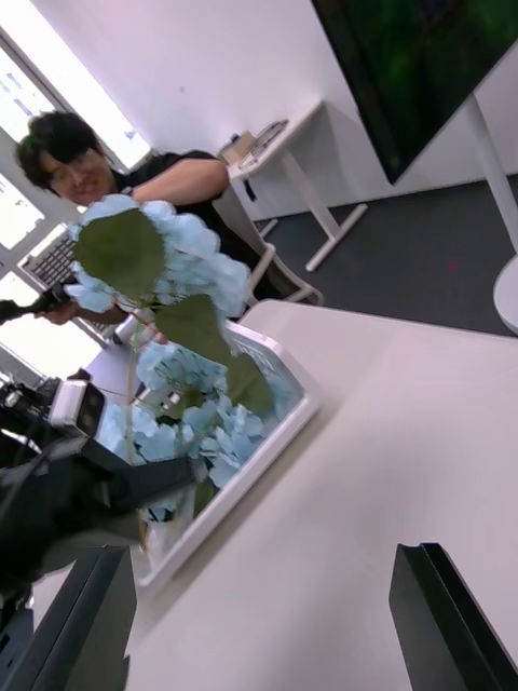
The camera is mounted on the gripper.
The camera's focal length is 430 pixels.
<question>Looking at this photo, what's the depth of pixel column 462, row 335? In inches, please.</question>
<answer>roughly 20.6 inches</answer>
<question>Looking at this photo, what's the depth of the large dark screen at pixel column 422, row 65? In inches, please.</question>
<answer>roughly 30.5 inches</answer>
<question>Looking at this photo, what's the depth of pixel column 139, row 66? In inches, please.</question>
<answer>roughly 106.6 inches</answer>
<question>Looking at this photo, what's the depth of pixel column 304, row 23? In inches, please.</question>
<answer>roughly 70.6 inches</answer>
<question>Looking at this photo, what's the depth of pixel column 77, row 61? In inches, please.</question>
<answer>roughly 126.9 inches</answer>
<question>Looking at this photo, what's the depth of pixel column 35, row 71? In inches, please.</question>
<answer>roughly 124.9 inches</answer>
